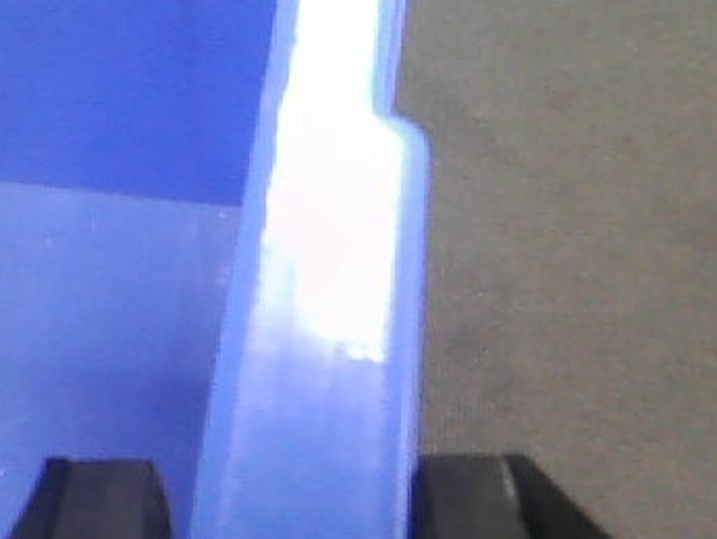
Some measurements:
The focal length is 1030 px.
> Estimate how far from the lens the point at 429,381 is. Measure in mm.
The camera is 435 millimeters from the point at 429,381.
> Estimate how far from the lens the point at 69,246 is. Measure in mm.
The camera is 318 millimeters from the point at 69,246.
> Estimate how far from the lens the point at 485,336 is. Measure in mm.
The camera is 450 millimeters from the point at 485,336.
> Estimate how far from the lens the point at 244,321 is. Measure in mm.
The camera is 119 millimeters from the point at 244,321.
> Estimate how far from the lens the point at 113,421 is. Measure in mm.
The camera is 292 millimeters from the point at 113,421.
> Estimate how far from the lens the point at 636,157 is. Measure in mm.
The camera is 505 millimeters from the point at 636,157.
